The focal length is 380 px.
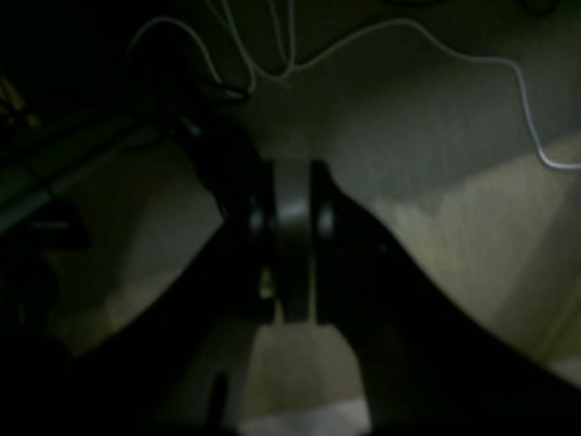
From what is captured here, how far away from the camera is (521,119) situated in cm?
27.4

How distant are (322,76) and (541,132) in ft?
0.55

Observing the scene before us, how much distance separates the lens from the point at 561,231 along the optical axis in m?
0.31

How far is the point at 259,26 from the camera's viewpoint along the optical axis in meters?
0.26

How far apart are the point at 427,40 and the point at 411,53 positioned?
0.50 inches

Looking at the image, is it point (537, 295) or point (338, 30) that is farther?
point (537, 295)

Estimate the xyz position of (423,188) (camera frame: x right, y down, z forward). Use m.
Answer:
(0.107, -0.024, 0.303)

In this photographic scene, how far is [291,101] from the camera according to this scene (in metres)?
0.28

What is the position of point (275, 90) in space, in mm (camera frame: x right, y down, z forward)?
(-11, -92, 279)

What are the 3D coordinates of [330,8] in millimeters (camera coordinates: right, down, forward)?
(26, -137, 250)

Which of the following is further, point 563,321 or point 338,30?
point 563,321

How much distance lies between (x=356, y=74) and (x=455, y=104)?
7.6 centimetres

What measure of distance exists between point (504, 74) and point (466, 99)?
0.03 meters

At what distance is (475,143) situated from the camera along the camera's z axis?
284 millimetres

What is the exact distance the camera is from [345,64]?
0.873ft

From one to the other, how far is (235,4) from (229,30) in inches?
0.64

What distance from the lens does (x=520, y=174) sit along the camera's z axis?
29.3 cm

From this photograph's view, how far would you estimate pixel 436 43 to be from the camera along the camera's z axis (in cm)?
25.3

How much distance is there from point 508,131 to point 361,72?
4.68 inches

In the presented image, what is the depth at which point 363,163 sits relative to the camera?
11.73 inches
